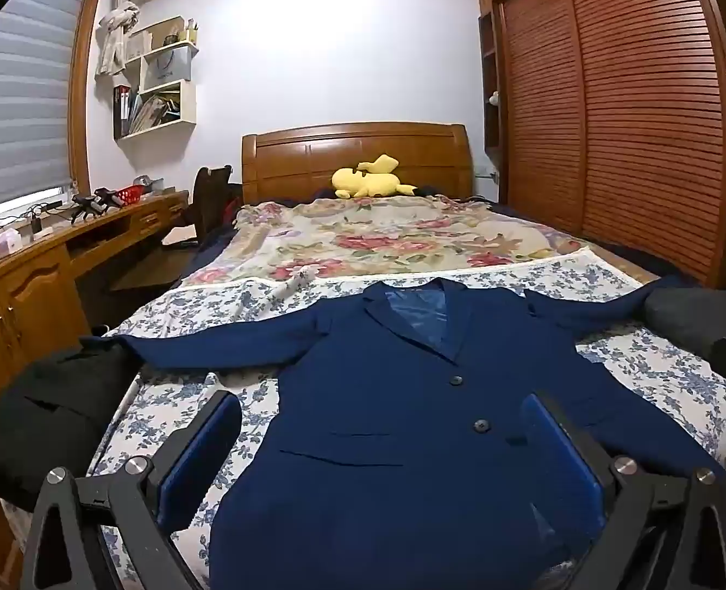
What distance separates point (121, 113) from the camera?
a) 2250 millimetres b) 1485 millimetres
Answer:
b
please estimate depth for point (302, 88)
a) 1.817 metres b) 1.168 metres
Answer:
a
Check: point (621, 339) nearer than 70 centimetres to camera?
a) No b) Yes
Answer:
b
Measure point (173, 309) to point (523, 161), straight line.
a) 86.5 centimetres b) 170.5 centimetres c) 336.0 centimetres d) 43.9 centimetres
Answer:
b
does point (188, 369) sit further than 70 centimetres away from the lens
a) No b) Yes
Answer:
a
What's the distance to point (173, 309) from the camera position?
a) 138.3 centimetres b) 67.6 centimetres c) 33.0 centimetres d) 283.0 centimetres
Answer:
b
